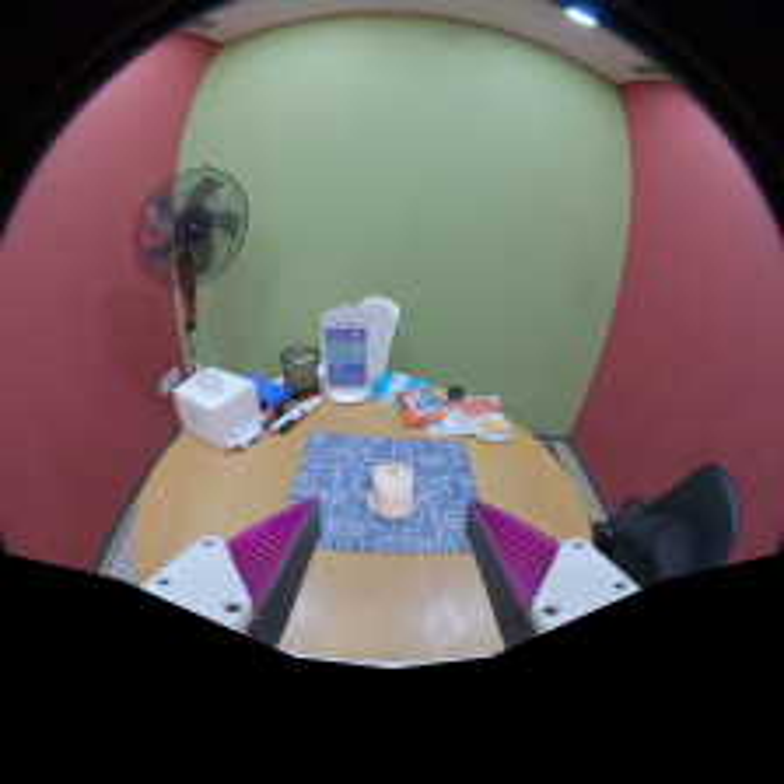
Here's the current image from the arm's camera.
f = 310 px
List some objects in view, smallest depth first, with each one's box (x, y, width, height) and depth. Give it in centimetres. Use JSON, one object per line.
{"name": "beige computer mouse", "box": [368, 462, 48, 56], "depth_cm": 42.6}
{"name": "white tissue box", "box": [172, 368, 90, 80], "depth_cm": 46.9}
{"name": "blue patterned mouse pad", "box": [290, 434, 190, 119], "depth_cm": 50.5}
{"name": "white sign stand", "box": [322, 304, 49, 98], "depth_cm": 62.2}
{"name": "marker pen", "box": [273, 396, 49, 38], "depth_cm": 62.9}
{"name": "black mesh pen holder", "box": [280, 346, 38, 53], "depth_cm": 63.2}
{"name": "snack packet", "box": [472, 413, 42, 28], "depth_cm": 64.8}
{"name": "snack packet", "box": [427, 406, 45, 32], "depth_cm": 65.1}
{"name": "snack packet", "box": [396, 388, 48, 39], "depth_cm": 65.7}
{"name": "snack packet", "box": [452, 396, 48, 20], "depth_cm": 70.7}
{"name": "black standing fan", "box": [133, 168, 115, 203], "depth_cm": 71.7}

